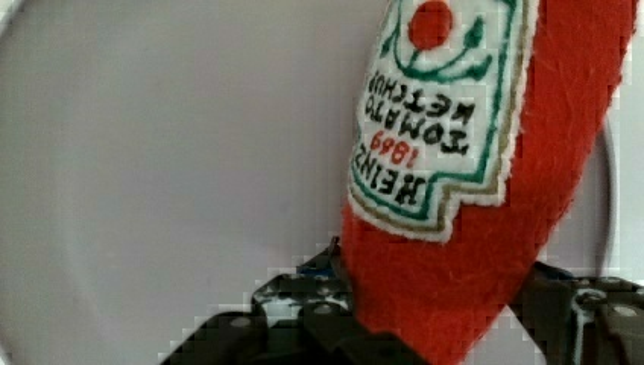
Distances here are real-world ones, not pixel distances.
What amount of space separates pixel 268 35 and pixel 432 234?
3.66 inches

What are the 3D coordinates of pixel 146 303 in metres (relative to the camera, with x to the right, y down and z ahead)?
(-0.068, 0.047, 0.178)

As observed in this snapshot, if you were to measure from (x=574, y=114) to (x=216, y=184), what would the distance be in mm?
119

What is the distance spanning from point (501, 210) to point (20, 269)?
17.0cm

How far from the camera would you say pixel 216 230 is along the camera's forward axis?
0.176 m

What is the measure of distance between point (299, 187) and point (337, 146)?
0.021m

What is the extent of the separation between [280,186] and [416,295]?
6.7cm

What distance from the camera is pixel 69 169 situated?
17.3 cm

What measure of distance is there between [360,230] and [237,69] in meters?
0.078

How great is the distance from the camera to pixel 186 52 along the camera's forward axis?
6.71 inches

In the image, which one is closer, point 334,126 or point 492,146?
point 492,146

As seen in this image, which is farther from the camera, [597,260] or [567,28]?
[597,260]

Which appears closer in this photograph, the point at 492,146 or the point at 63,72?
the point at 492,146

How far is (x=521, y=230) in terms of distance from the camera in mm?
124

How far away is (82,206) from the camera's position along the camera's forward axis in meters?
0.174

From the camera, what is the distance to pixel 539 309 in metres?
0.136

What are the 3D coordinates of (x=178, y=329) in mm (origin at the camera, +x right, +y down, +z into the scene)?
(-57, 58, 180)

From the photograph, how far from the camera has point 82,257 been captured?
0.576 feet

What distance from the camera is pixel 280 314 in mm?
111

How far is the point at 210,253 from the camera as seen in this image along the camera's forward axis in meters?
0.177

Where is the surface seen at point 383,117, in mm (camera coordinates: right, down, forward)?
(15, -16, 124)
